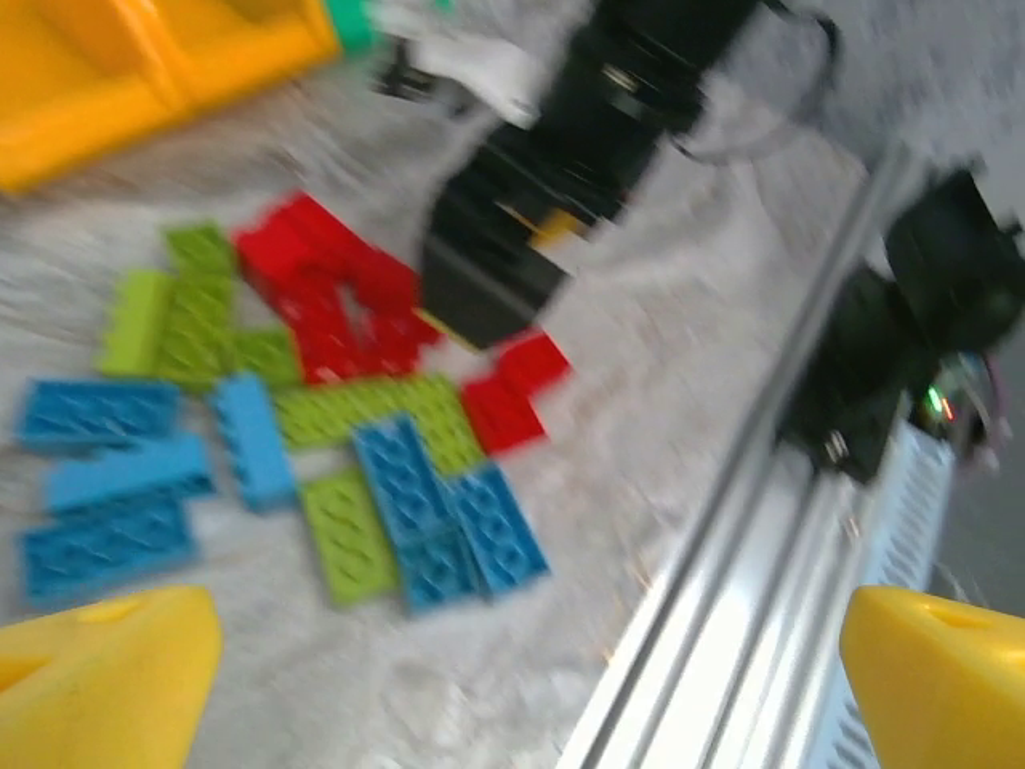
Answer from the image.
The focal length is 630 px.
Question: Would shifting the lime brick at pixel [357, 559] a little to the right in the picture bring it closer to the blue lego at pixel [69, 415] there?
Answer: no

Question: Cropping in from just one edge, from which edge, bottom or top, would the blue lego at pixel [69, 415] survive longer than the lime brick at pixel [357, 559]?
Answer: bottom

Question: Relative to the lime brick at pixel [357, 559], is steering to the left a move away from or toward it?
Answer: toward

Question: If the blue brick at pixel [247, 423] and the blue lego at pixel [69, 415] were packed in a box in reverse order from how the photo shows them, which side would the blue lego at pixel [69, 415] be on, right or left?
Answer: right

